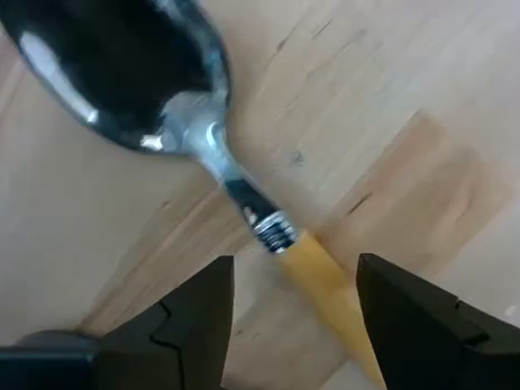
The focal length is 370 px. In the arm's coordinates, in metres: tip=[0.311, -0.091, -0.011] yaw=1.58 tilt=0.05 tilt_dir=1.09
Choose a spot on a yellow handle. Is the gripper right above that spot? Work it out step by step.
Yellow handle: pixel (317, 274)
Going straight down, the gripper lands at: (297, 269)
Error right in the picture ~ 0.005 m
Error up in the picture ~ 0.001 m
Picture right, in the arm's axes = (cos(yaw), sin(yaw)) = (cos(1.58), sin(1.58)) = (-0.009, 1.000)
Picture up, in the arm's axes = (-sin(yaw), cos(yaw)) = (-1.000, -0.009)
Move = error right * picture right + error up * picture up = 0.005 * (-0.009, 1.000) + 0.001 * (-1.000, -0.009) = (-0.001, 0.005) m
New position = tip + move = (0.311, -0.091) + (-0.001, 0.005) = (0.310, -0.086) m
Length of the move = sqrt((-0.001)**2 + 0.005**2) = 0.005 m
Lined up (within 0.02 m)? 0.005 < 0.02, so yes
